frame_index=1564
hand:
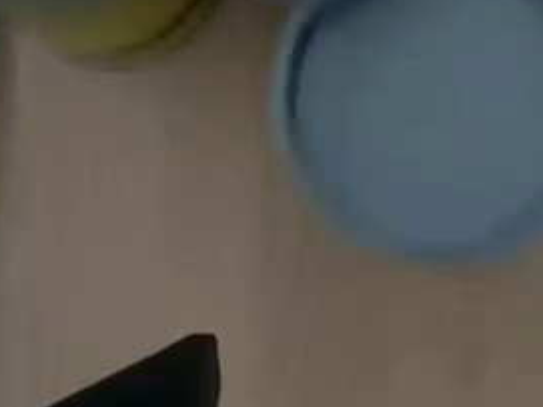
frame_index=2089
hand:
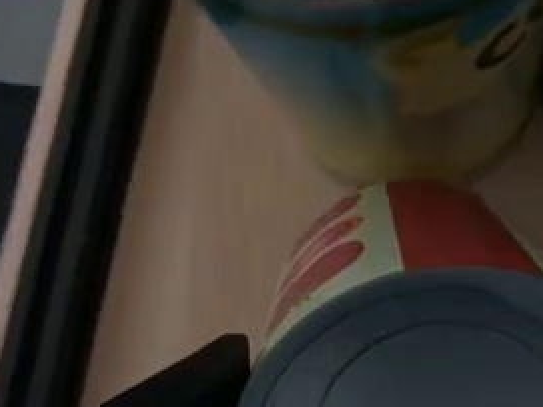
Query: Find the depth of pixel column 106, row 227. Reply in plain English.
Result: Roughly 23.2cm.
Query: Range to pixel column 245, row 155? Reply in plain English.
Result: Its depth is about 20.7cm.
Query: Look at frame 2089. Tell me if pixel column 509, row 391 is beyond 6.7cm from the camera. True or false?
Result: true
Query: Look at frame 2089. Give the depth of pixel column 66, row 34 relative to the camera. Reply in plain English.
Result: The camera is 24.3cm from pixel column 66, row 34.
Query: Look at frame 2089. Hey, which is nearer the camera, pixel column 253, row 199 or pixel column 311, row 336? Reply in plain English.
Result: That's pixel column 311, row 336.
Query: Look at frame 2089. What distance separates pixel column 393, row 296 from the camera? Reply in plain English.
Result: Approximately 8.2cm.
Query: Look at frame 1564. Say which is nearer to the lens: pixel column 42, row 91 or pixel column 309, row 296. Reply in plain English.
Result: Looks like pixel column 309, row 296.
